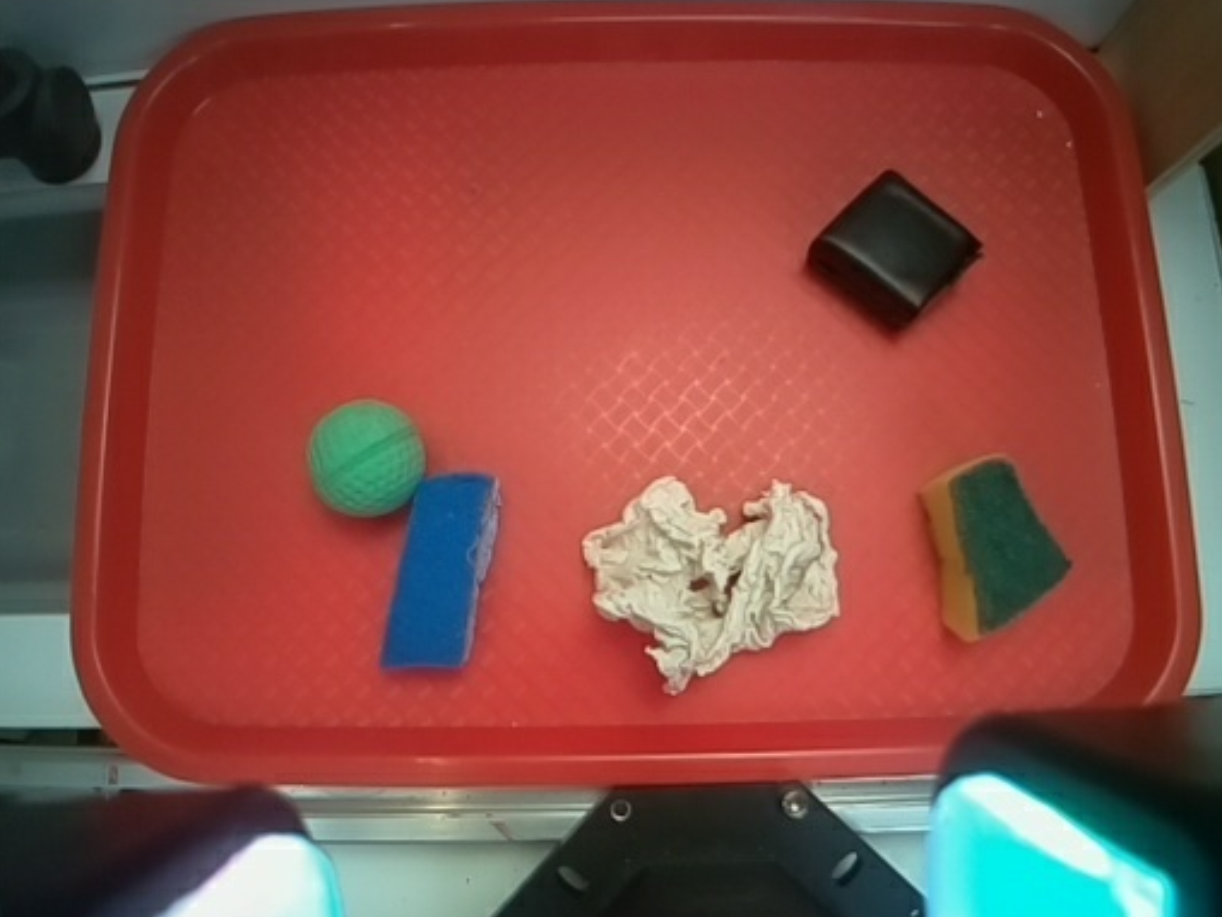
In a horizontally flipped copy of this image, which side of the green ball would the black block at (x=893, y=246) be on, right or left?

left

Taking horizontal pixel position as a number rising toward the right, does the black block at (x=893, y=246) score higher than the blue sponge?

yes

Which would less easily pass through a narrow gap, the red tray at (x=633, y=73) or the green ball?

the red tray

From one position equally far from both, which of the red tray at (x=633, y=73) or the green ball would only fit entirely in the frame at a wider zoom?

the red tray

